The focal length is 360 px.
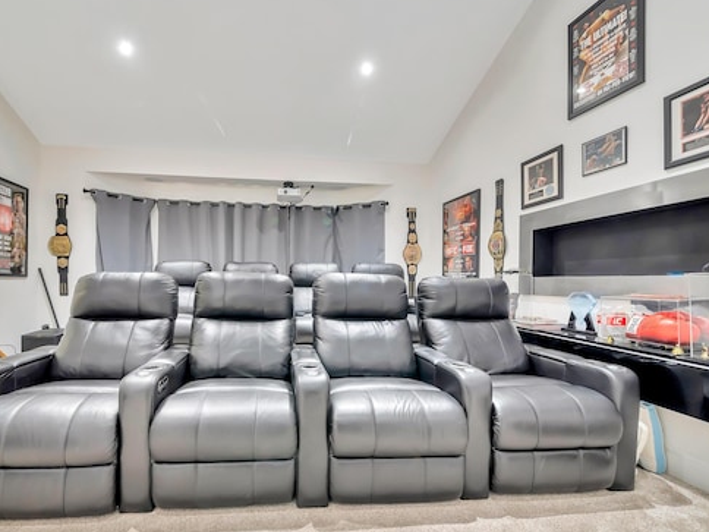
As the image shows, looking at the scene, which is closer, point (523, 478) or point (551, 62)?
point (523, 478)

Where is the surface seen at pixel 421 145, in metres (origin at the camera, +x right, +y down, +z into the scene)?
(0.79, -1.47, 4.54)

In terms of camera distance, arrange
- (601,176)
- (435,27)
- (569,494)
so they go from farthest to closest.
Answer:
(435,27)
(601,176)
(569,494)

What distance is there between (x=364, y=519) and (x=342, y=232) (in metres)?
3.88

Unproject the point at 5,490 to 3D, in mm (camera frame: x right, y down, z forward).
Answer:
(-1327, 849, 1269)

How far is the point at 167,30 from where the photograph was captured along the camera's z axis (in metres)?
2.93

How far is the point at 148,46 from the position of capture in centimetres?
303

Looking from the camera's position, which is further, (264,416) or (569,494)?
(569,494)

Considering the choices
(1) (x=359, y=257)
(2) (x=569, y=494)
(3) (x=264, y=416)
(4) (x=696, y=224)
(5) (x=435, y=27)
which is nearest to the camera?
(3) (x=264, y=416)

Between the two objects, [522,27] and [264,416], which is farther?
[522,27]

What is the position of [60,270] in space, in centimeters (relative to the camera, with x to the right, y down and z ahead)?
(-348, 5, 401)

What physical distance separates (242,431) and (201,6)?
315 cm

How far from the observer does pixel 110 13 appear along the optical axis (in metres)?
2.76

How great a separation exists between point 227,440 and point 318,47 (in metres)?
3.21

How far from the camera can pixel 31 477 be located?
4.21ft

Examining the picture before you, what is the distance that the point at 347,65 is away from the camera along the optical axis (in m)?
3.40

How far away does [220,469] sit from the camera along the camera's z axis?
1420 millimetres

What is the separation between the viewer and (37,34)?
111 inches

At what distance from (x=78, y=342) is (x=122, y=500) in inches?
35.6

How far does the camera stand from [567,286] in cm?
270

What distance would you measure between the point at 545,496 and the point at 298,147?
3.91 meters

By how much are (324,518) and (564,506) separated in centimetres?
103

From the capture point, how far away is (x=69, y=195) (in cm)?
402
